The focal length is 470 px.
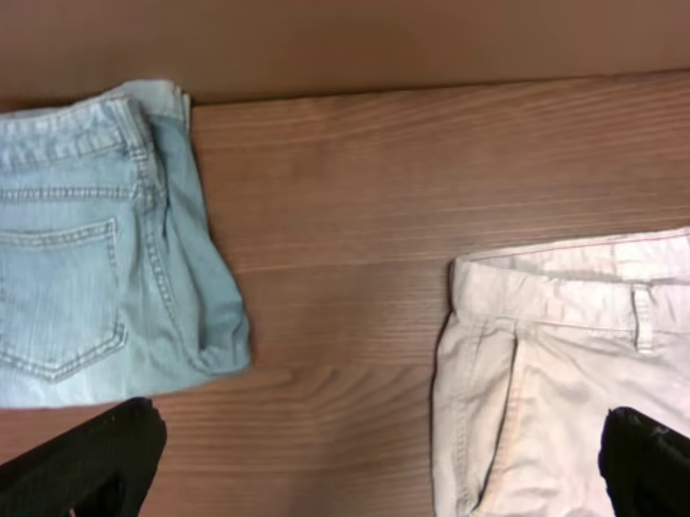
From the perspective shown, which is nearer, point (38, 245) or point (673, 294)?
point (673, 294)

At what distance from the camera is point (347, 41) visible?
36.2cm

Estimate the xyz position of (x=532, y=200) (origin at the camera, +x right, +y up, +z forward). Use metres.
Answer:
(0.166, 0.051, 0.401)

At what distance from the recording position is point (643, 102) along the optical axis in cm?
40.3

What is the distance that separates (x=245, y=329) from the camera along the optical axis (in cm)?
39.6

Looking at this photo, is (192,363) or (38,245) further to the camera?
(38,245)

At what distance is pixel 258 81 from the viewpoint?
0.433 metres

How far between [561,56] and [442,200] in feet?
0.512

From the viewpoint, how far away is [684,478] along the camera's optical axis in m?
0.067

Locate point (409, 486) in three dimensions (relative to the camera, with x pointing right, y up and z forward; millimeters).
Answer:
(53, -183, 372)

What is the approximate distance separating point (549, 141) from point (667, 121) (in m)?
0.107

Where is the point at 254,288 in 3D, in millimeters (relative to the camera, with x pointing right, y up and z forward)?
(-80, -27, 426)

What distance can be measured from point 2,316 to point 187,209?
180 millimetres

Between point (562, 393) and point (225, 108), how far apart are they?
40.2cm

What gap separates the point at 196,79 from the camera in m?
0.432

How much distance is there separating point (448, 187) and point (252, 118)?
7.88 inches

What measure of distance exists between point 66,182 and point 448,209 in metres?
0.325

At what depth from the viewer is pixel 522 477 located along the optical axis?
0.360 m

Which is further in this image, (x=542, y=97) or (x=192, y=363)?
(x=542, y=97)

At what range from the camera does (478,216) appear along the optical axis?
406 mm

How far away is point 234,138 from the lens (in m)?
0.459
